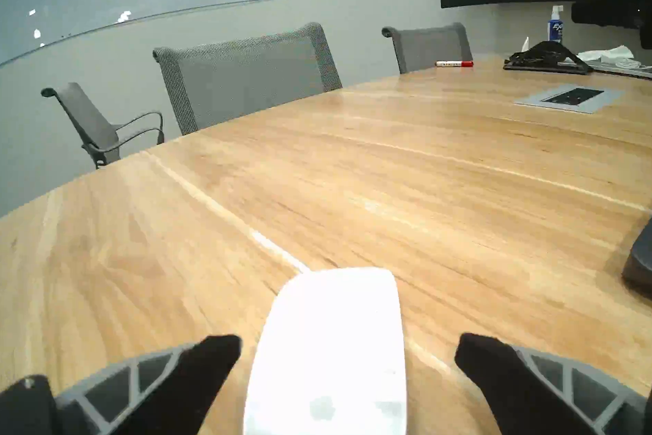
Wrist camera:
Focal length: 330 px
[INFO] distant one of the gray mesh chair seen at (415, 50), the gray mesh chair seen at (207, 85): the gray mesh chair seen at (415, 50)
